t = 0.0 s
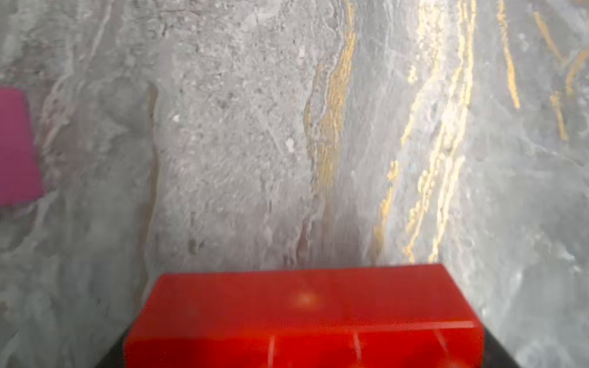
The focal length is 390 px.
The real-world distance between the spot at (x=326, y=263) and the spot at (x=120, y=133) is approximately 7.4 cm.
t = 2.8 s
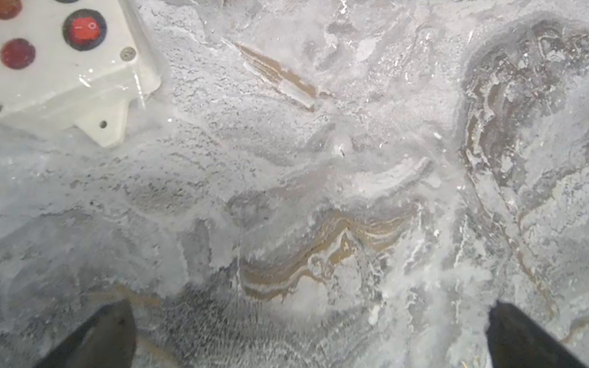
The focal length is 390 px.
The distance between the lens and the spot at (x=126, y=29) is 15.3 cm.
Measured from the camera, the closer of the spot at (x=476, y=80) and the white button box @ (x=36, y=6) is the white button box @ (x=36, y=6).
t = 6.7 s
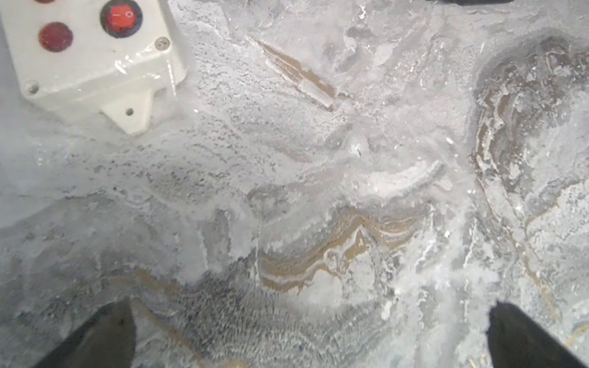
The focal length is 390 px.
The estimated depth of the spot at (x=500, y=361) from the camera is 10.3 cm.
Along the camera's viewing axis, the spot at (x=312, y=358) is 18.0 cm out.
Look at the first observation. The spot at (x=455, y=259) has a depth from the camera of 12.8 cm.
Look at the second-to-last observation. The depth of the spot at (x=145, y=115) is 18.6 cm.
